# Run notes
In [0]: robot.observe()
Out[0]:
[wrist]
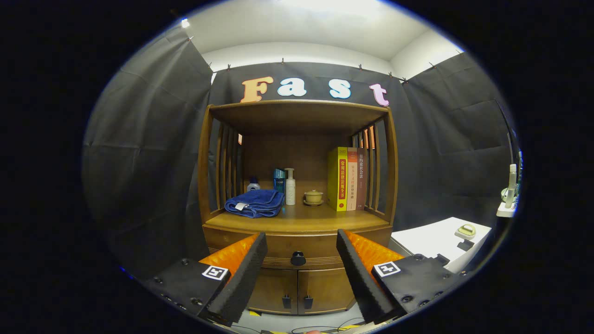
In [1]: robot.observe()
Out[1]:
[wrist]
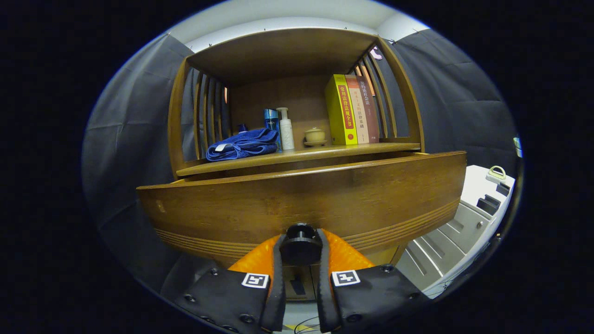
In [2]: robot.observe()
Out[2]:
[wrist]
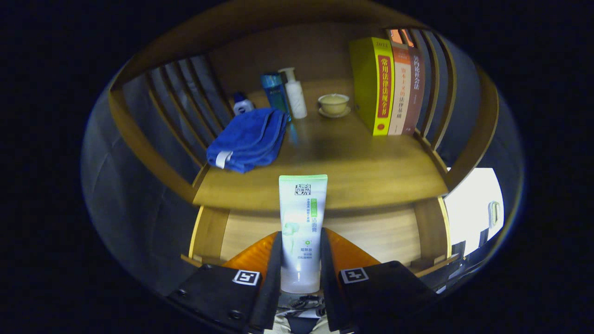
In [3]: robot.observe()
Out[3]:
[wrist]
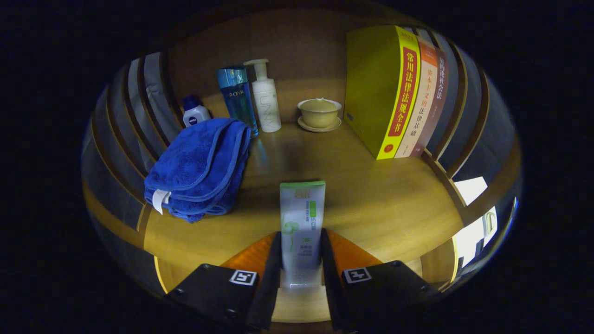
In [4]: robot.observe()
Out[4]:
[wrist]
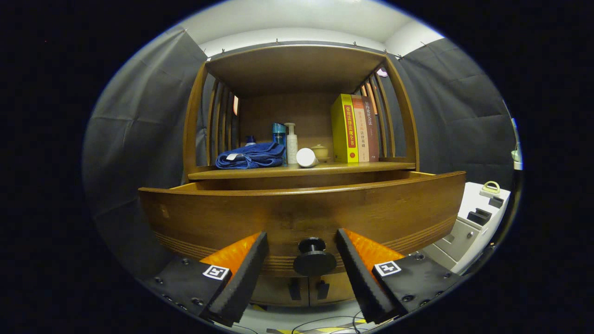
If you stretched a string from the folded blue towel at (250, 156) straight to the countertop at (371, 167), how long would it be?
They're about 30.2cm apart.
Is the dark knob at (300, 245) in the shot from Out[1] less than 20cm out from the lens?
Yes
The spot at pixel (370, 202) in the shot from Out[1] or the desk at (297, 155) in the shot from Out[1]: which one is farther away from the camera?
The desk at (297, 155) in the shot from Out[1] is the more distant one.
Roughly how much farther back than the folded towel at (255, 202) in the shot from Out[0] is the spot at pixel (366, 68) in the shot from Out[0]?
Around 83.6cm, I think.
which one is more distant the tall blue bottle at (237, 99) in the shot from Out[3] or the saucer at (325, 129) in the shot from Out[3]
My answer is the saucer.
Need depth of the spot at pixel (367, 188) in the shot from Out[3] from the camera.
About 21.4cm from the camera.
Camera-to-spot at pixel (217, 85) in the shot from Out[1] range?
Depth: 46.8cm.
